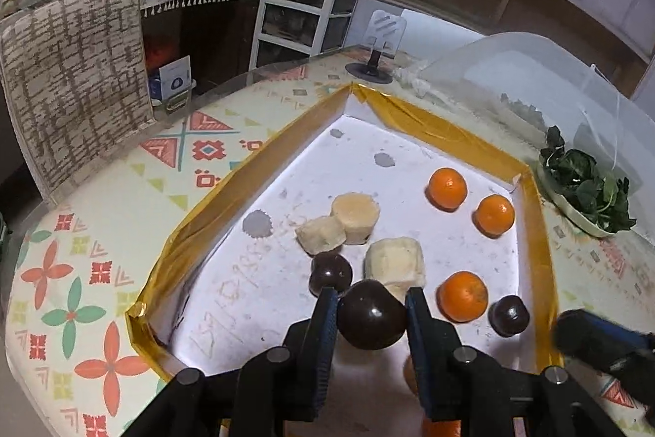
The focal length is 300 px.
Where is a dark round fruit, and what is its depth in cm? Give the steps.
Pixel: (373, 315)
Edge pixels: (347, 341), (393, 294)
Apparent span = √((393 − 347)² + (341 − 294)²) = 66 px
True span ≈ 2.8 cm
Distance = focal length × true span ÷ apparent span = 300 × 2.8 ÷ 66 = 12.7 cm
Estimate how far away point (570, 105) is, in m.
0.512
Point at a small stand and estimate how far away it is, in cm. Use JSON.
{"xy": [371, 66], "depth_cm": 48.0}
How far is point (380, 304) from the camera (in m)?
0.121
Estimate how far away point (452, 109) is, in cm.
46.0
